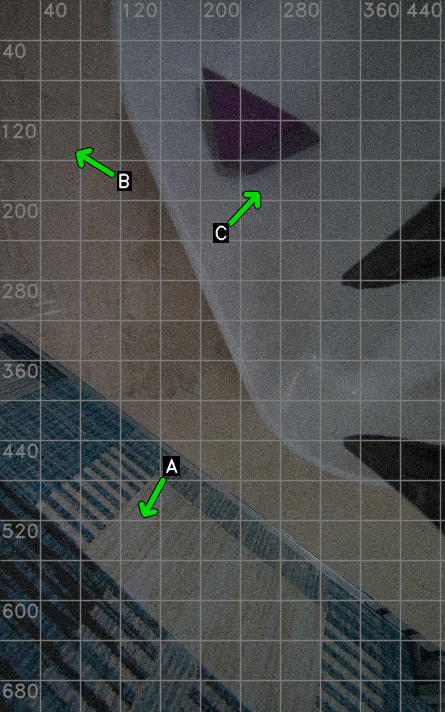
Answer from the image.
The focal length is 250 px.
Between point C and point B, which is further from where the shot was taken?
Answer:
point B
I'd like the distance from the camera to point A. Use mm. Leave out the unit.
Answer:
309
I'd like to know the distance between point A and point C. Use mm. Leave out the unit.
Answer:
349
